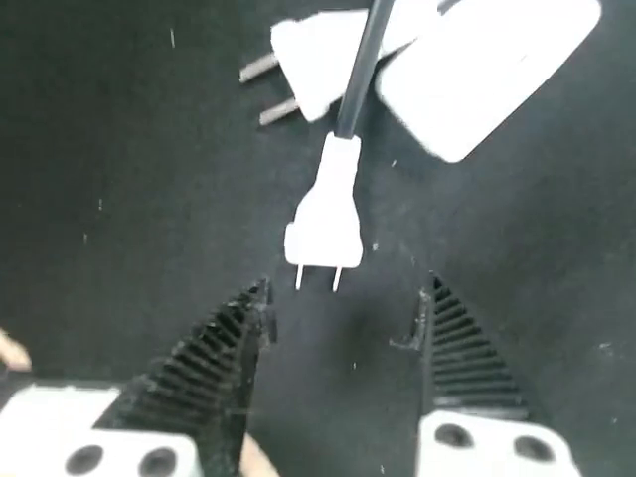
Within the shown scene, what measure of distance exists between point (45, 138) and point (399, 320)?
12.7cm

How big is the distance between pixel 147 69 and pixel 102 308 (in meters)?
0.08

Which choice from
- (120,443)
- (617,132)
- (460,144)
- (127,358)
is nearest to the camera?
(120,443)

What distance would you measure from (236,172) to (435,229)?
0.07m

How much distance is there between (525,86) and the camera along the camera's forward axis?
0.371 feet

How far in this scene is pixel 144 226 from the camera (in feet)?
0.47

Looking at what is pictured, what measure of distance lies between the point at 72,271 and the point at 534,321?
6.30 inches

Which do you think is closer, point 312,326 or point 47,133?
point 47,133

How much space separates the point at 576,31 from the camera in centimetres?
11.1

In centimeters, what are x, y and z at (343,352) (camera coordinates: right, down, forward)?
(1.1, 4.4, 16.5)

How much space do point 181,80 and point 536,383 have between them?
165mm

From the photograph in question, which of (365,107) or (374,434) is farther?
(374,434)

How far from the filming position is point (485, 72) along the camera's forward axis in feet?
0.36

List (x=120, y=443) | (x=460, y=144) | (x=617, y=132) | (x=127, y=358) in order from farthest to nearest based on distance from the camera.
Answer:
(x=127, y=358)
(x=617, y=132)
(x=460, y=144)
(x=120, y=443)

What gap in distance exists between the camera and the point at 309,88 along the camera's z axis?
11.5 centimetres

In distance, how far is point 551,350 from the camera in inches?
6.64

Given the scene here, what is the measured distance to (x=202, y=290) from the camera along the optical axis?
153 millimetres

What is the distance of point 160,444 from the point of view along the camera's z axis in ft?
0.24

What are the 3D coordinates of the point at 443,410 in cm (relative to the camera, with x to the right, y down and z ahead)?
(2.3, 3.2, 8.1)

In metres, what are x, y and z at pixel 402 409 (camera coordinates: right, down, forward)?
(0.035, 0.070, 0.177)

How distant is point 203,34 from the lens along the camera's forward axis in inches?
4.82

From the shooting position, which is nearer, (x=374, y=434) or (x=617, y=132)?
(x=617, y=132)

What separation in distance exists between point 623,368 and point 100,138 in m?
0.20
